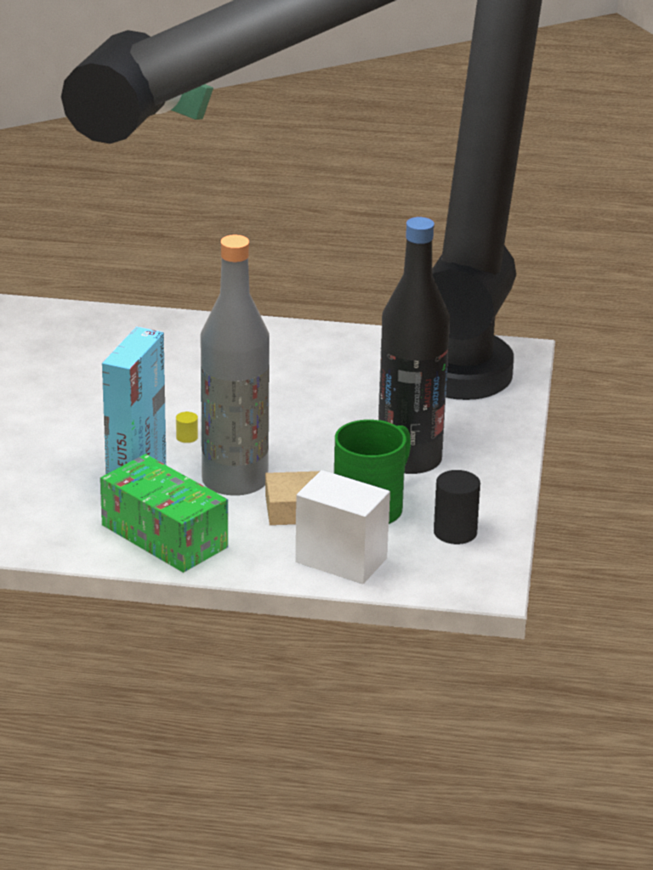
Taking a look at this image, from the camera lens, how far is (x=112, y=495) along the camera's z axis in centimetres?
252.4

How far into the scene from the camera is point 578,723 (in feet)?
12.178

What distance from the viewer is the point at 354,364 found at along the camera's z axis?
2873 mm

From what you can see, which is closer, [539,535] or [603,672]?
[603,672]

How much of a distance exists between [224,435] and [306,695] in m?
1.256

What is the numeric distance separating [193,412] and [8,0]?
2955 millimetres

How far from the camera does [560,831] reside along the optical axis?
349.3cm

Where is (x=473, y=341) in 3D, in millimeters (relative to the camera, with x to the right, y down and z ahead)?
(176, -112, 2790)

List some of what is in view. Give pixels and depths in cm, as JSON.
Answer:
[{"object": "block", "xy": [342, 527], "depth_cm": 245.3}, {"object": "cylinder", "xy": [457, 506], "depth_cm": 251.8}]

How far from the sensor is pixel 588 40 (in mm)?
6142

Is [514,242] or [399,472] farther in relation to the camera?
[514,242]

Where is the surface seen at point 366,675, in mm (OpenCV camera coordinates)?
(65, 394, 3806)

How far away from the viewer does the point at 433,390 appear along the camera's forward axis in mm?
2612

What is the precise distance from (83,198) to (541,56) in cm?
141.6

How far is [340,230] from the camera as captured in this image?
203.55 inches

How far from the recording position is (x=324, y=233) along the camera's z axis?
515.8cm

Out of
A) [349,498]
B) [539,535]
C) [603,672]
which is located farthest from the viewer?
[539,535]

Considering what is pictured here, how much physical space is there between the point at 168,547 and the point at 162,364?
8.79 inches
